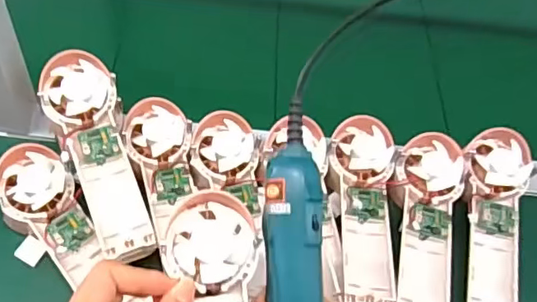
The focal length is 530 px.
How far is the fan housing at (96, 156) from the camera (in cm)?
45.8
